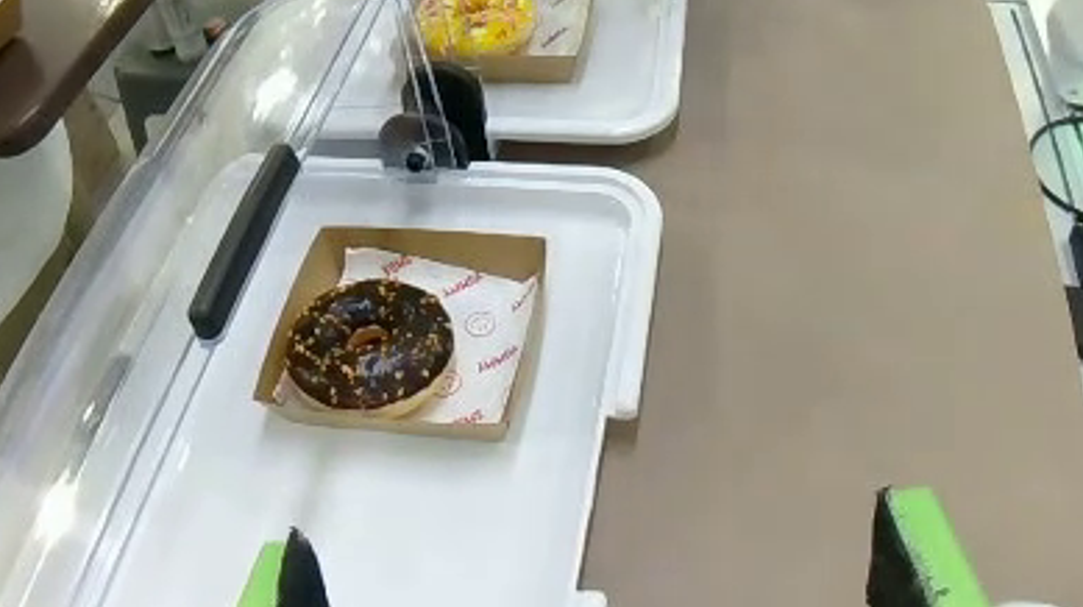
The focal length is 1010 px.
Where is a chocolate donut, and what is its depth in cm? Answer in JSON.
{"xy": [371, 352], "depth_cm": 54.5}
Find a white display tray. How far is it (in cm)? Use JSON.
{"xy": [449, 541], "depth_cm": 48.0}
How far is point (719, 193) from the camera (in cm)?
64.0
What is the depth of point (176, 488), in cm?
51.8
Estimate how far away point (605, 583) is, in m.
0.469
